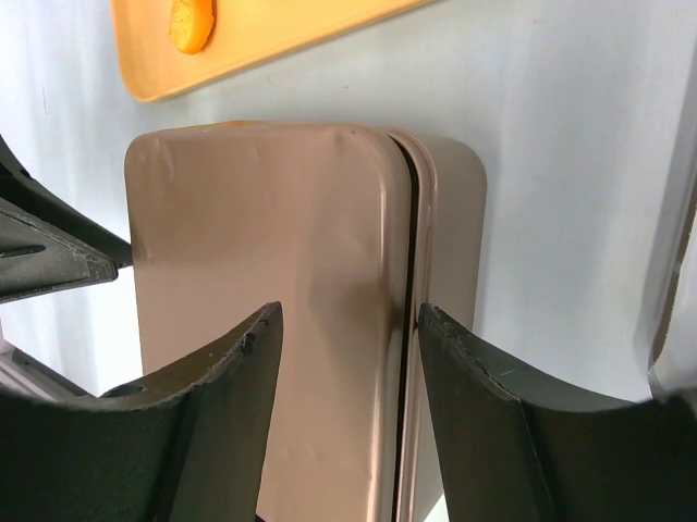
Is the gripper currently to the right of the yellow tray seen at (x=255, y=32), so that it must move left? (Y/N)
Y

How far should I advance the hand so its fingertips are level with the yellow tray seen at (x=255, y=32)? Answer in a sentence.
Measured along the approach axis, the fingertips are short of the yellow tray seen at (x=255, y=32) by 176 mm.

